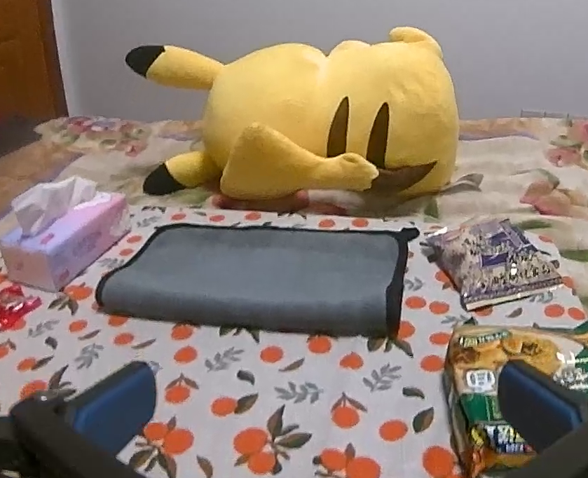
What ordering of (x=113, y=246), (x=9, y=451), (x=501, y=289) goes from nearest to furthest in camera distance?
(x=9, y=451), (x=501, y=289), (x=113, y=246)

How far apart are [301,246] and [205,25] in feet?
4.78

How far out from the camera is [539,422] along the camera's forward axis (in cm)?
9.7

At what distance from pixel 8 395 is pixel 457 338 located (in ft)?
1.26

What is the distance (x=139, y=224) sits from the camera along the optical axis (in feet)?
2.27

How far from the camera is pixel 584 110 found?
5.137 feet

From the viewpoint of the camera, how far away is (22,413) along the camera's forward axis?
0.08 m

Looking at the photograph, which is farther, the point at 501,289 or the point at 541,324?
the point at 501,289

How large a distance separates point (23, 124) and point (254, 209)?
2.175ft

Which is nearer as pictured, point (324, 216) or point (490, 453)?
point (490, 453)

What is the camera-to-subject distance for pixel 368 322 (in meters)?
0.45

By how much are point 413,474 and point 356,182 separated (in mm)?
438

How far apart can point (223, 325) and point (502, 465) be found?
0.916ft

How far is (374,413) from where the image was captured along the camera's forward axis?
37.2 cm

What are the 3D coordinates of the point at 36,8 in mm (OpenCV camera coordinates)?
(-1040, -914, 1745)

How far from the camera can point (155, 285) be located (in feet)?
1.65

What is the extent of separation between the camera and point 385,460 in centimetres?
32.9

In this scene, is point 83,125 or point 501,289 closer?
point 501,289

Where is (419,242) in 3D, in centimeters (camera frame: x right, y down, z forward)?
(14.8, 0.4, 60.2)

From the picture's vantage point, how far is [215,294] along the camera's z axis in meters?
0.49

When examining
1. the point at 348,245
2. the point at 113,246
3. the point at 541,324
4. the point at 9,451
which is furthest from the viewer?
the point at 113,246

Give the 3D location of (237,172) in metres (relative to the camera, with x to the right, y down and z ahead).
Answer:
(-0.076, -0.091, 0.699)

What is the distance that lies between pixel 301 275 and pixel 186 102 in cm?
157.7
